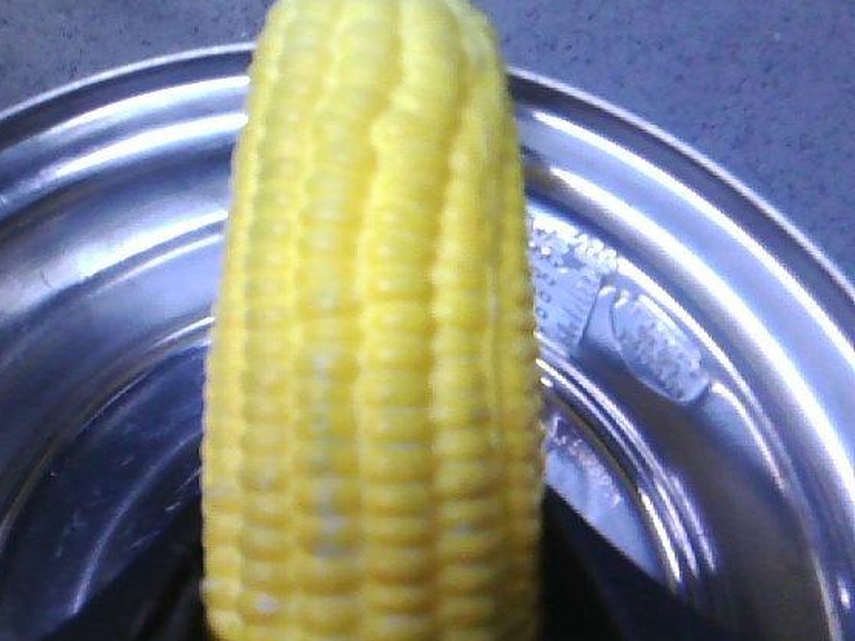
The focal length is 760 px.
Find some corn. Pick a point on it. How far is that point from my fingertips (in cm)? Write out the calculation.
Where the fingertips would meet: at (376, 548), depth ≈ 11.7 cm
Corn: at (370, 504), depth ≈ 7.6 cm
Ahead = object depth - fingertip depth = 7.6 - 11.7 = -4.1 cm
Right of the fingertips ≈ -0.2 cm
Down from the fingertips ≈ -1.5 cm
Distance = √(ahead² + right² + down²) = √((-4.1)² + (-0.2)² + (-1.5)²) = 4.4 cm
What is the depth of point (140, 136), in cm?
16.8
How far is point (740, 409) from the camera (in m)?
0.144
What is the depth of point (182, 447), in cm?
19.1
